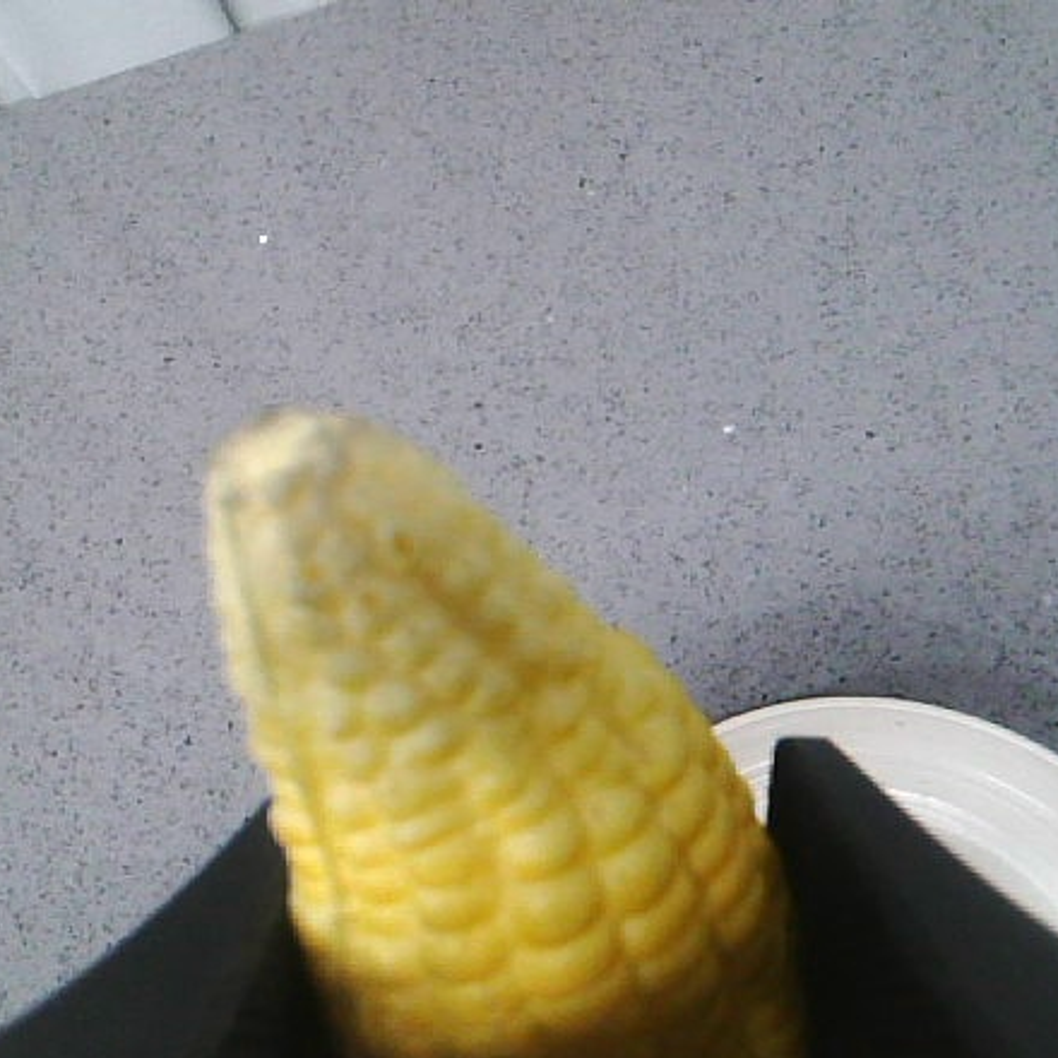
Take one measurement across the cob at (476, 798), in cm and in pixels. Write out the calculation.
Physical size ~ 3.7 cm
Edge pixels: (285, 848), (713, 738)
Size in pixels = sqrt((713 - 285)**2 + (848 - 738)**2) = 442 px
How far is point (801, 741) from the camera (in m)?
0.121
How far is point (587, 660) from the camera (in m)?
0.092
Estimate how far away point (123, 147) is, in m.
0.536
